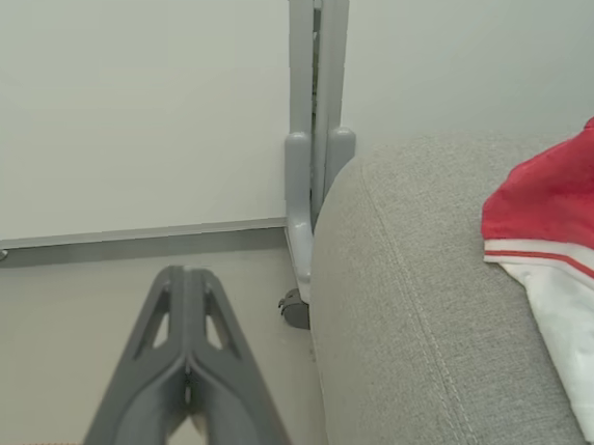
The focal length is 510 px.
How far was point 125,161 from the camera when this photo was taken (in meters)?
0.81

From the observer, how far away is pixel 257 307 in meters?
0.84

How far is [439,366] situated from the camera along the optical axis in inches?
13.42

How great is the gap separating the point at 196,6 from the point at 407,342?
1.801 ft

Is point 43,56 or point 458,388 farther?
point 43,56

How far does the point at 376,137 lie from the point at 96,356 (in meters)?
0.56

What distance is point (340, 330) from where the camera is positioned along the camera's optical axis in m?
0.46

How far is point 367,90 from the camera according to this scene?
0.81 metres

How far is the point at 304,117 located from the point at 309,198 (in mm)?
140

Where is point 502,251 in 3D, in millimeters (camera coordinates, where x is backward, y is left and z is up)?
(-376, -131, -20)

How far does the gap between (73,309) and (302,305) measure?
391 mm

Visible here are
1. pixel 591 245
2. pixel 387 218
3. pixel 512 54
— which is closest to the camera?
pixel 591 245

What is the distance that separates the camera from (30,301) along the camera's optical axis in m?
0.84

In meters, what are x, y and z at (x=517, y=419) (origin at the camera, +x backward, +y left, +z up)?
(-0.297, -0.113, -0.104)

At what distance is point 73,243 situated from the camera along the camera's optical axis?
3.194 ft

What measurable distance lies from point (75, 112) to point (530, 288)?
2.168ft

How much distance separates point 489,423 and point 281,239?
2.288 ft

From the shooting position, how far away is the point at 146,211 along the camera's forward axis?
34.29 inches

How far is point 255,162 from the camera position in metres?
0.85

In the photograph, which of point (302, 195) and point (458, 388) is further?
point (302, 195)

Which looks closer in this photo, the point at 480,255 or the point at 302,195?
the point at 480,255

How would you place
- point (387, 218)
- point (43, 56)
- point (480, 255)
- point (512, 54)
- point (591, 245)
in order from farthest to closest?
point (512, 54)
point (43, 56)
point (387, 218)
point (480, 255)
point (591, 245)

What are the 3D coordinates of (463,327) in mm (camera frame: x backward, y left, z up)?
(-353, -101, -66)
